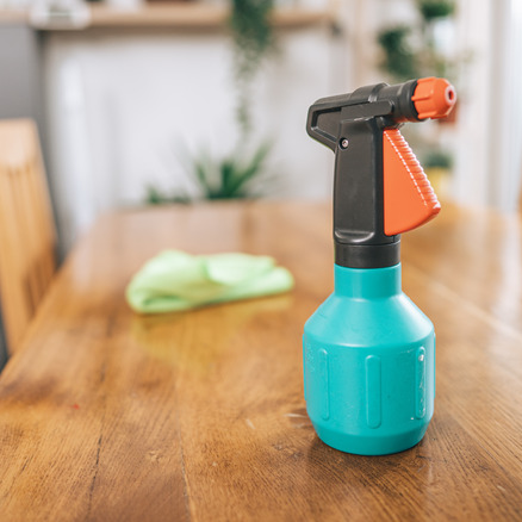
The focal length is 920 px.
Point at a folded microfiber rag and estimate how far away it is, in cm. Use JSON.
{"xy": [203, 280], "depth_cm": 96.2}
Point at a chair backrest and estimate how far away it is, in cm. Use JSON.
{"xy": [16, 217], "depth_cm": 136.2}
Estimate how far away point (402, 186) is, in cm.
60.9
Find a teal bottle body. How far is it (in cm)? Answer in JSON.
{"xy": [370, 364], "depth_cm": 62.0}
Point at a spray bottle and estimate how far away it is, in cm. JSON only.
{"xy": [367, 274], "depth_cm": 62.8}
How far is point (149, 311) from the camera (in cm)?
96.4
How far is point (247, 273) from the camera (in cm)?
101.4
